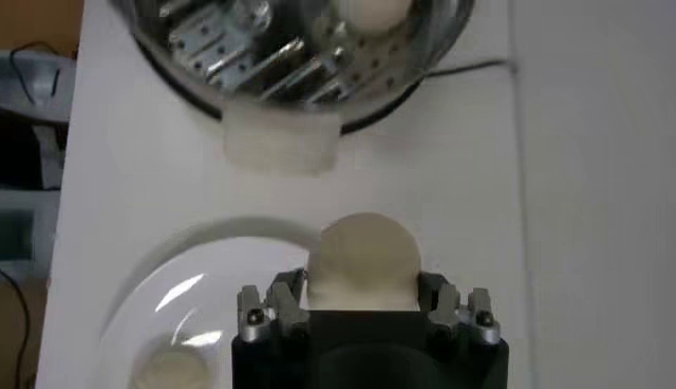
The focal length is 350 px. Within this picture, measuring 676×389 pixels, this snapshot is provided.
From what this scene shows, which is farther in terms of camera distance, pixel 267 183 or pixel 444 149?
pixel 444 149

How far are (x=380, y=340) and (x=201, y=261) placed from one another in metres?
0.327

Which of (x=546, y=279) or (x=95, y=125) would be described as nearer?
(x=95, y=125)

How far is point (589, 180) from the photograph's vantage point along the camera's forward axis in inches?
18.00

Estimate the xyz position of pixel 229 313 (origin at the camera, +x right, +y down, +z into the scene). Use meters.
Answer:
(-0.139, 0.145, 0.427)

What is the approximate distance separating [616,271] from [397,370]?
0.435 metres

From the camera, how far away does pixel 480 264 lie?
51.2 cm

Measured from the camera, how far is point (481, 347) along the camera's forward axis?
0.475 ft

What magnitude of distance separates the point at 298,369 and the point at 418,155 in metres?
0.430

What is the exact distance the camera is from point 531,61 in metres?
0.547

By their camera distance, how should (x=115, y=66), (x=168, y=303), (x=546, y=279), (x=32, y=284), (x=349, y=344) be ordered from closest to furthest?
(x=349, y=344), (x=168, y=303), (x=115, y=66), (x=546, y=279), (x=32, y=284)

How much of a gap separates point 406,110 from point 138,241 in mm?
408

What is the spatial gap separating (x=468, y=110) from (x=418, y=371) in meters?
0.498

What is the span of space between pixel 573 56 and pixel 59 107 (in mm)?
1147

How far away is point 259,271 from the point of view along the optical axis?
433mm

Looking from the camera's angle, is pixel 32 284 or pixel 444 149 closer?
pixel 444 149

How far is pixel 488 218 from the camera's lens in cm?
52.5

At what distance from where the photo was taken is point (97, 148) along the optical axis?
1.419ft

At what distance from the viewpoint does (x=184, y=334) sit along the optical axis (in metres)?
0.413

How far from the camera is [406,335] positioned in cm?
14.9

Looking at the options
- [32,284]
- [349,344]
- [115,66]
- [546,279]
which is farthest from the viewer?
[32,284]

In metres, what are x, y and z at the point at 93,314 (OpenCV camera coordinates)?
(-0.293, 0.139, 0.404)

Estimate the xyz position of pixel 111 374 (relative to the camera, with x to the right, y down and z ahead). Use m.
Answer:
(-0.258, 0.200, 0.384)
